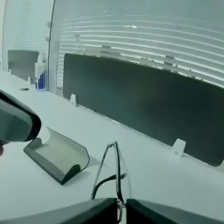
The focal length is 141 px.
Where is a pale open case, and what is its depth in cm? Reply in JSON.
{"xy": [55, 157], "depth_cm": 35.1}
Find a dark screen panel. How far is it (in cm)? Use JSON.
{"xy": [155, 113], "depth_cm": 49.6}
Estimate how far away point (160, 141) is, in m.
0.518
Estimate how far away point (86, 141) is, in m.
0.460
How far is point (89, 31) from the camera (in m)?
0.559
